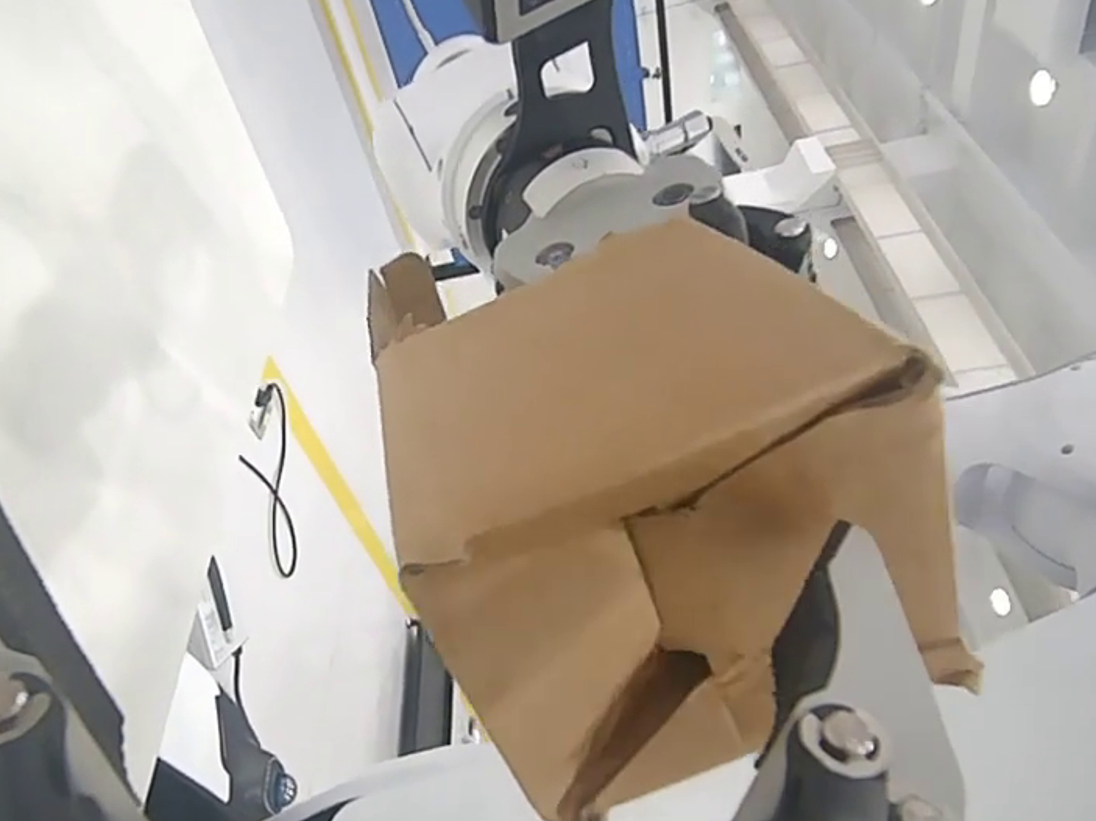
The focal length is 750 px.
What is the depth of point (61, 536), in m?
0.33
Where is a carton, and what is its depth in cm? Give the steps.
Position in the image: (646, 433)
Edge pixels: (410, 598), (943, 406)
Apparent size = √((943 - 410)² + (598 - 406)²) = 567 px
Real size ≈ 8.2 cm
Distance = focal length × real size / apparent size = 750 × 8.2 / 567 = 10.8 cm
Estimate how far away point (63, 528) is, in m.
0.33
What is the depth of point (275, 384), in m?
1.89
